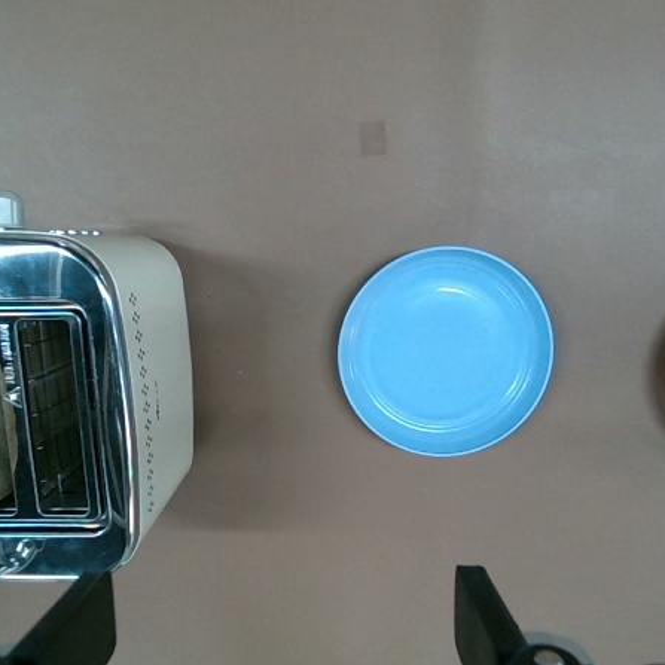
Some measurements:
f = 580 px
Operator: For a narrow frame that holds only half the photo, left or right, which half should go in so the toaster is excluded?
Robot: Right.
Operator: If someone slid the toaster farther out on the gripper's same side, would it move right or left as seen by the camera?
Robot: Left.
